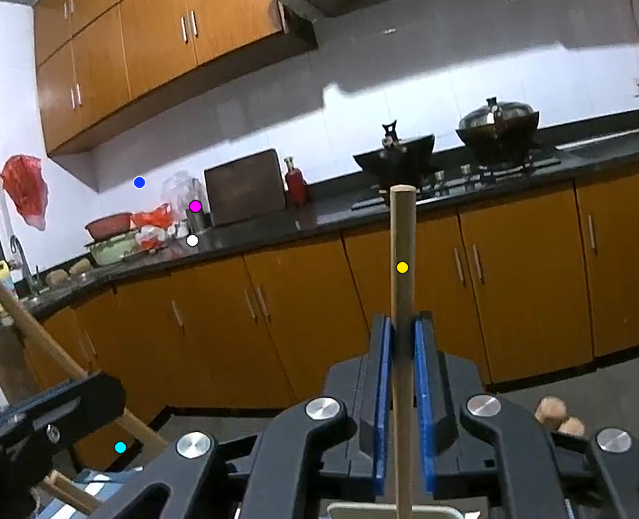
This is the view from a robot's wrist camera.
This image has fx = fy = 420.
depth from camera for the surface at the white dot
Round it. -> That's 6 ft.
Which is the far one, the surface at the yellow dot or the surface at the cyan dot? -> The more distant is the surface at the cyan dot.
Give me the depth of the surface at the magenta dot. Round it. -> The depth is 7 ft.
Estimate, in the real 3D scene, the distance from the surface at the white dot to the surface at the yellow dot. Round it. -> It comes to 6 ft.
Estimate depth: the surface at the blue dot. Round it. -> I'd estimate 7 ft.
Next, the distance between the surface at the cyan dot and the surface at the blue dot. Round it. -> It comes to 5 ft.
